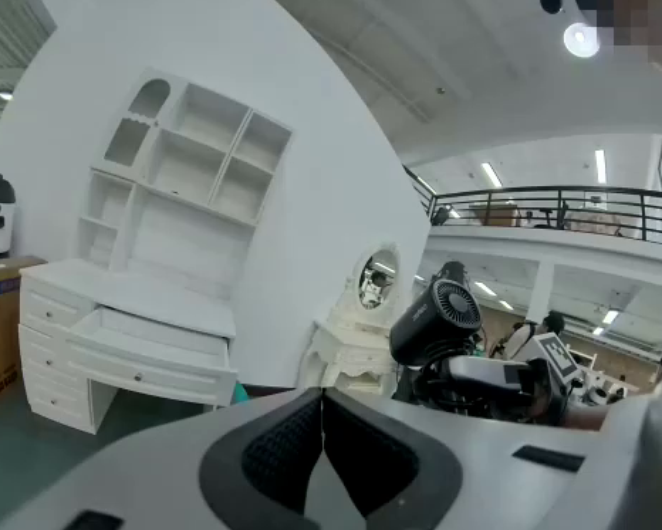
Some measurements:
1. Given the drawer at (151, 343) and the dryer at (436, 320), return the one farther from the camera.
The drawer
